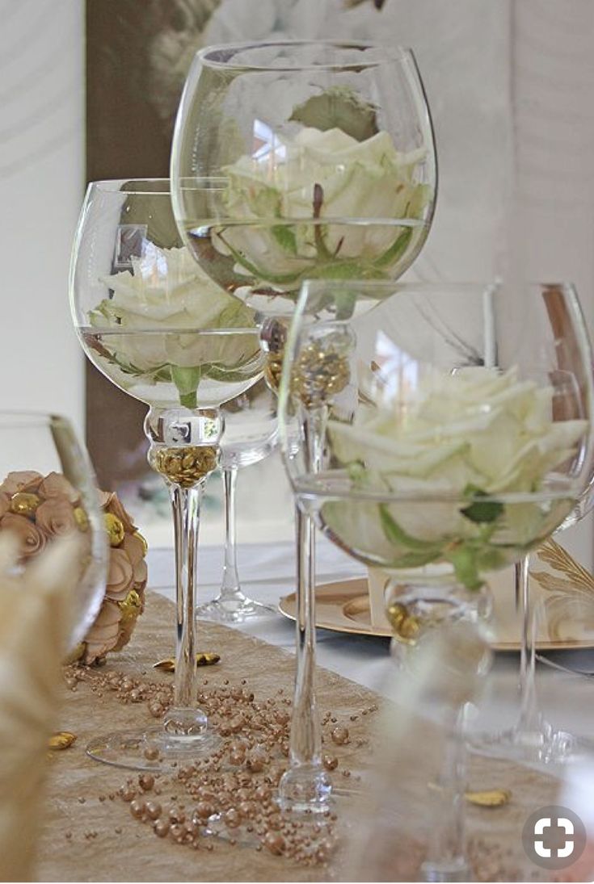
**In the real world, how long is the glass stem near (304, 699)?**
19.8 centimeters

**I need the length of the white rose near (452, 465).**
11.5 centimeters

**Before the grasp: does the tall stemmed glass near (299, 205) fit within a 7 centimeters grip aperture? (Y/N)**
N

**Compute the norm of the vector from the tall stemmed glass near (299, 205) to the glass stem near (304, 699).**
24.2 centimeters

**The tall stemmed glass near (299, 205) length?**
37.5 centimeters

**Of the white rose near (452, 465) and the tall stemmed glass near (299, 205), which one is farther from the camera?**
The tall stemmed glass

